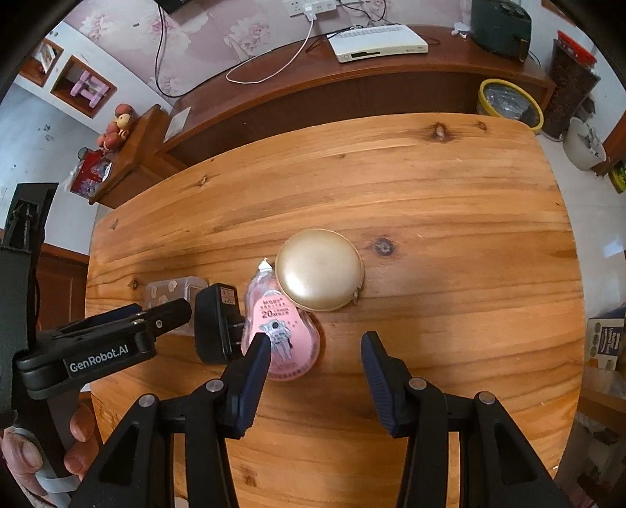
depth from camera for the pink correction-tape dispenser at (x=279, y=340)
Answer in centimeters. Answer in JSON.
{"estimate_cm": 13.7}
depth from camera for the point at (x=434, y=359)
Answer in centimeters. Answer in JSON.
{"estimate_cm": 13.3}
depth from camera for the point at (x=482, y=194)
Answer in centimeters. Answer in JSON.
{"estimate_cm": 13.8}
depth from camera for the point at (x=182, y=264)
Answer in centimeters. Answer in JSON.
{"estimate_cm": 20.4}
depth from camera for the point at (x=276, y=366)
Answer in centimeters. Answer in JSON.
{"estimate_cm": 13.1}
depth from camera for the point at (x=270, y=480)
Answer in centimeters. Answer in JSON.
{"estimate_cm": 14.6}
